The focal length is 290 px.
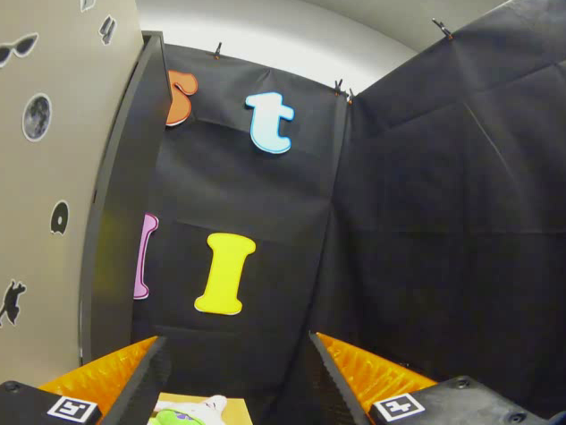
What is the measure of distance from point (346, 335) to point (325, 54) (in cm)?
142.2

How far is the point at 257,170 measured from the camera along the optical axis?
949mm

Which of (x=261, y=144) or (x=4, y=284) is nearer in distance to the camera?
(x=4, y=284)

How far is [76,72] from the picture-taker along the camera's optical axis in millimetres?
197

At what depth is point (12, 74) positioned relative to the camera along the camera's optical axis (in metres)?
0.108

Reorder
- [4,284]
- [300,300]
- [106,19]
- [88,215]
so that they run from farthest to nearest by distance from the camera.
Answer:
1. [300,300]
2. [88,215]
3. [106,19]
4. [4,284]

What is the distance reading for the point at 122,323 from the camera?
1.649ft

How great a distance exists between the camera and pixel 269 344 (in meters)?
0.952

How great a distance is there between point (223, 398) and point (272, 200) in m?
0.714

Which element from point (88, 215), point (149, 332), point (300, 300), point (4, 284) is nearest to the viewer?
point (4, 284)

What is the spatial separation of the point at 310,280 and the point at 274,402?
62.2 cm

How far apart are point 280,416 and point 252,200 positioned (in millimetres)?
982

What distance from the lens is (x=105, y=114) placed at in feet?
0.999

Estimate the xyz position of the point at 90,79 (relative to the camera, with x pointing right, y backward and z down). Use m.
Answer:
(-0.206, -0.233, -0.171)

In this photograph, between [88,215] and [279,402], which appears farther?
[279,402]

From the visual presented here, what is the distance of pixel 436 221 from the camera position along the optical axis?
65.3 cm

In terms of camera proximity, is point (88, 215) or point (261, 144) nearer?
point (88, 215)

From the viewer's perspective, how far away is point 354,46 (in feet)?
4.625

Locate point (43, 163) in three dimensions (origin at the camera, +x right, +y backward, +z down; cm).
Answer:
(-21.1, -18.7, -5.1)

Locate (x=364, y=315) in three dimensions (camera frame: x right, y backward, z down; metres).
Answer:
(0.251, -0.782, 0.341)

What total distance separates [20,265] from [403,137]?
0.924 metres

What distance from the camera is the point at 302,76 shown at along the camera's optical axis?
106.7cm

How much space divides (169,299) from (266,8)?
5.646ft
